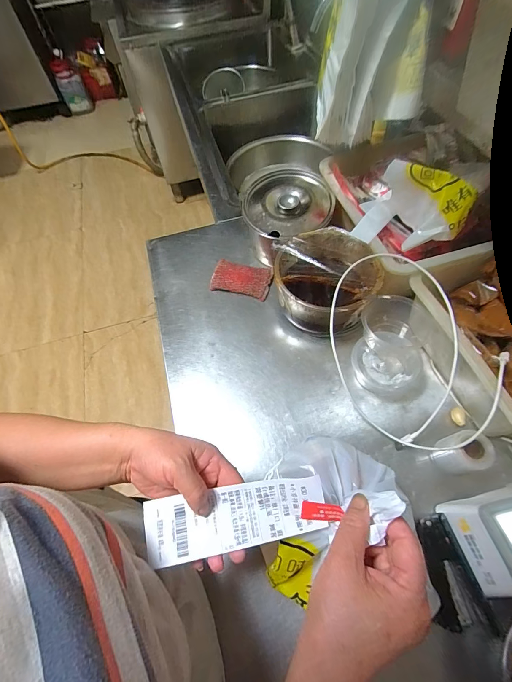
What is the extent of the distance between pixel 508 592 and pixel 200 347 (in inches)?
20.30

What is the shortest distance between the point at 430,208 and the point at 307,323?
9.92 inches

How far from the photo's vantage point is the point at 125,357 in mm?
1489

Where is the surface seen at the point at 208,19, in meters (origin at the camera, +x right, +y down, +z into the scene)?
(-0.199, -1.350, 1.349)

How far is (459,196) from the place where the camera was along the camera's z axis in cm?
45.0

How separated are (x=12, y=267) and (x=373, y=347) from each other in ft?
6.788

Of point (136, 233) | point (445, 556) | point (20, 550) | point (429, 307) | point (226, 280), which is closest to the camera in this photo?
point (20, 550)

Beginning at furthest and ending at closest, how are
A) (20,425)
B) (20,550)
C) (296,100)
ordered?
(296,100) > (20,425) > (20,550)

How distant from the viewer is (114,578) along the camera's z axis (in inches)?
8.84

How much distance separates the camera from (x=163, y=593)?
271 mm

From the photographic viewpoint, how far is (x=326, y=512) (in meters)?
0.302

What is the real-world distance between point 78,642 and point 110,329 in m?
1.519

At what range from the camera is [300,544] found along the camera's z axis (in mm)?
309

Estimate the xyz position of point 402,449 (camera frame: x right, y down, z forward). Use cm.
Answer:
(21.6, 16.0, 47.2)

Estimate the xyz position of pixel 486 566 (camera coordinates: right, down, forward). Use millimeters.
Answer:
(265, 260, 370)

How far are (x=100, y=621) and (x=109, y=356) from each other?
1.420 meters

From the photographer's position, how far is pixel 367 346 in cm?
51.7

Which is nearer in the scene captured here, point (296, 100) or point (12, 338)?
point (296, 100)

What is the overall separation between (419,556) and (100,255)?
78.59 inches

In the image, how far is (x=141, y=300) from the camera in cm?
164.5

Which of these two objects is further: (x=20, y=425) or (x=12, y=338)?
(x=12, y=338)

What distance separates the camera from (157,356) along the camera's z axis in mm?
1495
